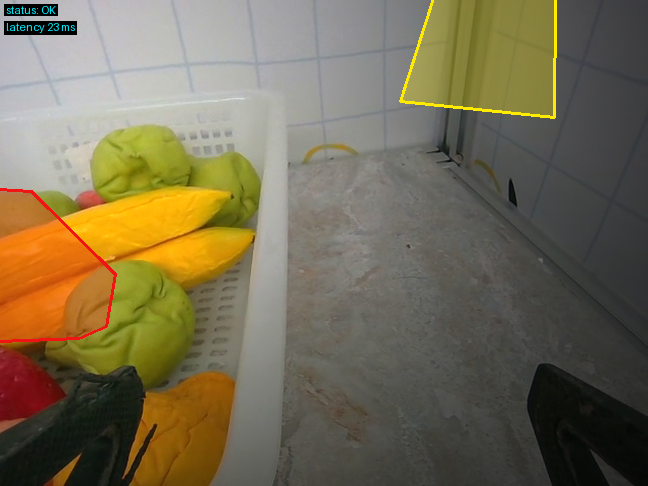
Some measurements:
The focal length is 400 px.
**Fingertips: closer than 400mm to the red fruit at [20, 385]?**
yep

